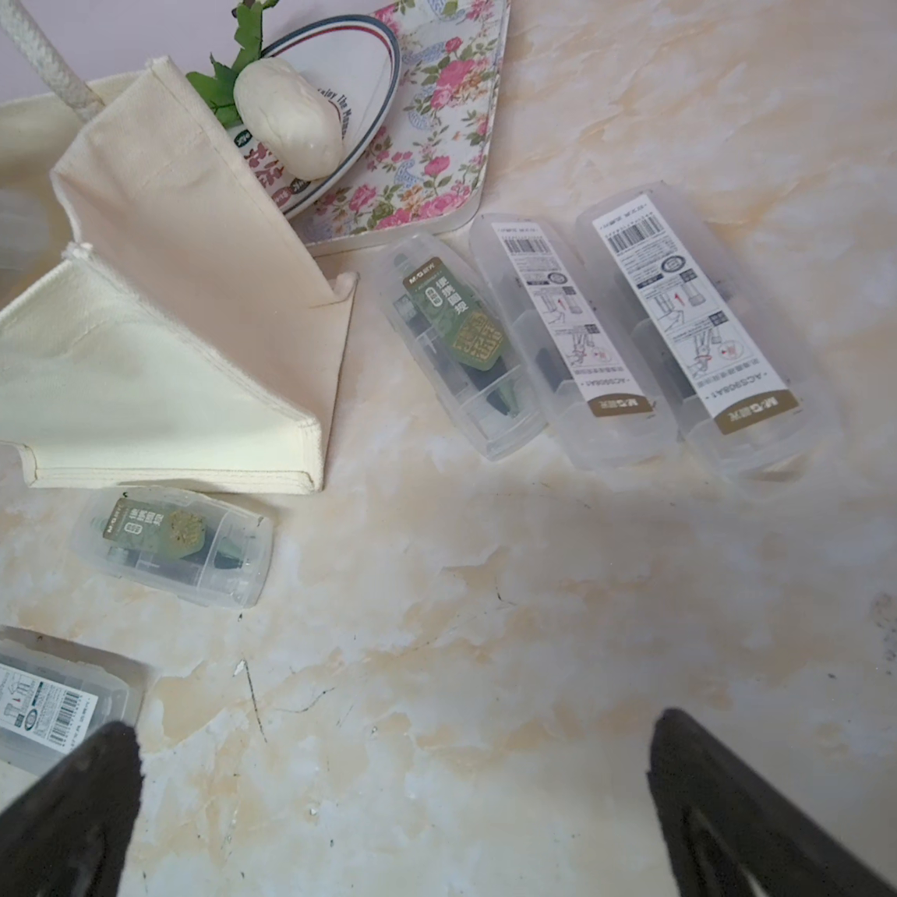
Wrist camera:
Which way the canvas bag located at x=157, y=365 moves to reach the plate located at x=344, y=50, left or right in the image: right.
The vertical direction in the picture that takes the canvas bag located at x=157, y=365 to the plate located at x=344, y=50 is up.
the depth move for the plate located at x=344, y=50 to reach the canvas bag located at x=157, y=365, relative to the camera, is closer
